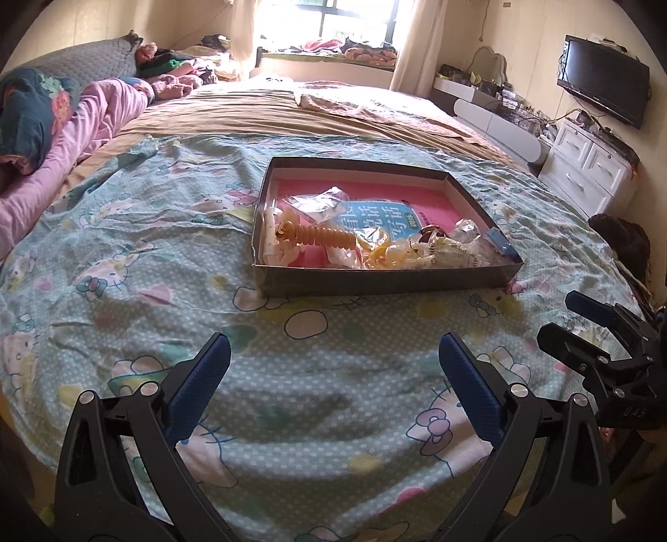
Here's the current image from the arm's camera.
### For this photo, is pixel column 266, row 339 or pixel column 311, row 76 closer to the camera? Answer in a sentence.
Pixel column 266, row 339 is nearer.

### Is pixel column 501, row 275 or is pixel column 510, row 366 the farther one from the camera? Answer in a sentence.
It would be pixel column 501, row 275.

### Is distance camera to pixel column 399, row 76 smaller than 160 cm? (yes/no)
No

